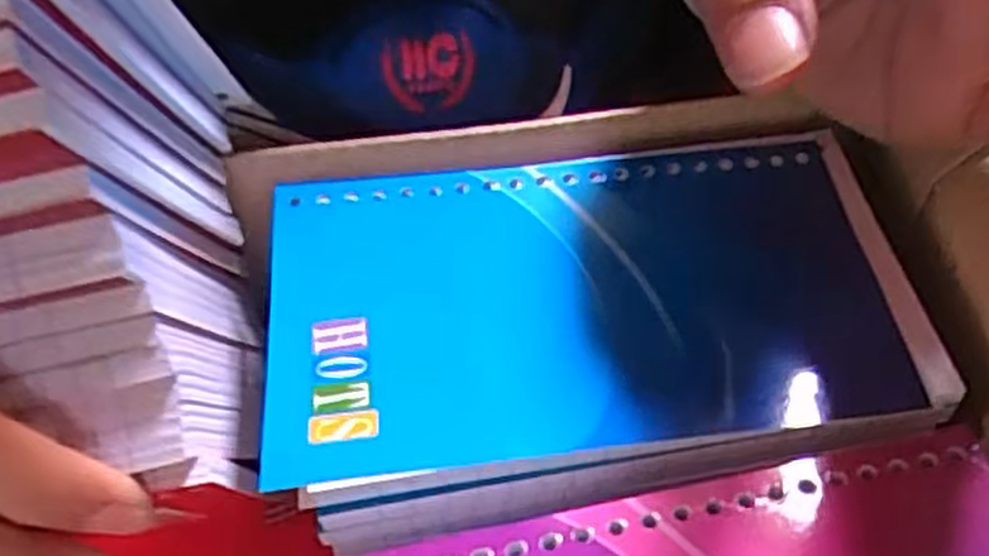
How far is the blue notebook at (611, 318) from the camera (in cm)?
20.0
